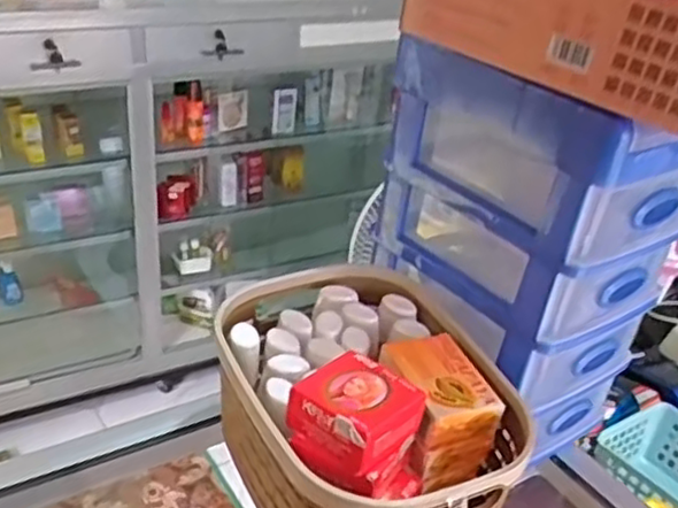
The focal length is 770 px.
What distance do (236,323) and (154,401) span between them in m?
1.528

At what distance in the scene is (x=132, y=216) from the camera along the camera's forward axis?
6.039 feet

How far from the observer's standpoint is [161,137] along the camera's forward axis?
1.891 meters

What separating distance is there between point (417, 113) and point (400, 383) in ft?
0.640

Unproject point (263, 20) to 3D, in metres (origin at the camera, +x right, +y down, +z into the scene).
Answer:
(-0.169, -0.503, 1.780)

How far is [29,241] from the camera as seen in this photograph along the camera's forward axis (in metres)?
1.806

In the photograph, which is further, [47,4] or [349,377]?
[47,4]

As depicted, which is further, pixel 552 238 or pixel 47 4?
pixel 47 4

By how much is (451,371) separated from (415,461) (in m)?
0.061

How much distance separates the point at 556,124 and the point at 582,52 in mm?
50

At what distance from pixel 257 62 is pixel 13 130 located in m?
0.567

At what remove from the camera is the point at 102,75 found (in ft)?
5.325

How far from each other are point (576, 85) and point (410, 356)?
183 millimetres

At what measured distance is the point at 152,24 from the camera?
1.682 meters

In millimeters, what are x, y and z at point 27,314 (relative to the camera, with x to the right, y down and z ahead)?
(-841, 168, 2035)

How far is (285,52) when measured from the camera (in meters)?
1.881

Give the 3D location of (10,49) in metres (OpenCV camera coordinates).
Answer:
(-0.631, -0.381, 1.524)

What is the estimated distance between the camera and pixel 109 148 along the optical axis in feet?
5.792

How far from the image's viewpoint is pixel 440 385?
46.9 centimetres

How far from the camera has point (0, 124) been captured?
165.3cm
